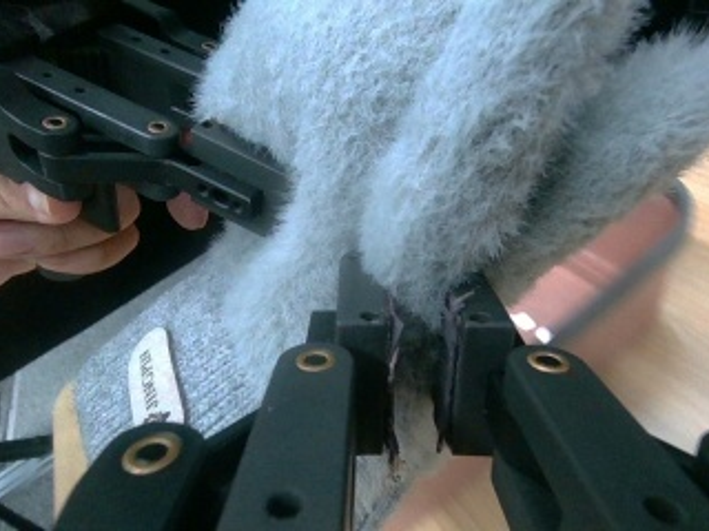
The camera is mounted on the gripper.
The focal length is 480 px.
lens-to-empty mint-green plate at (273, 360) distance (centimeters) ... no empty mint-green plate in this image
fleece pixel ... (419, 299)
